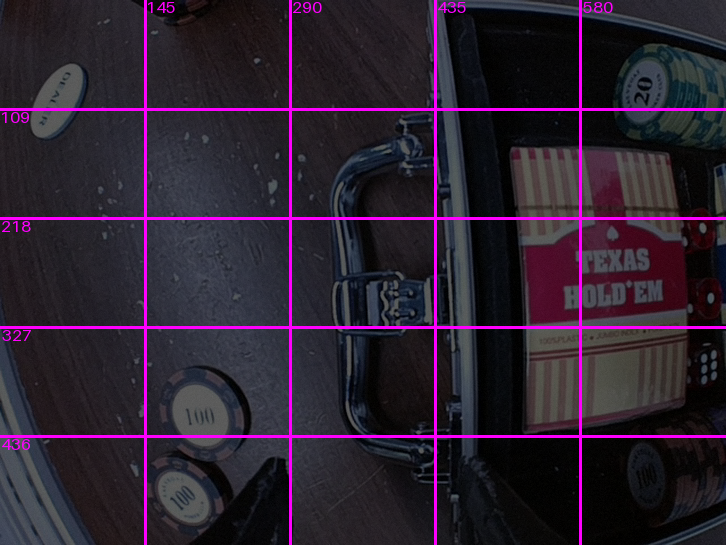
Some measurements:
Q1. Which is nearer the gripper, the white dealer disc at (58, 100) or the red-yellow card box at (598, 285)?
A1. The red-yellow card box

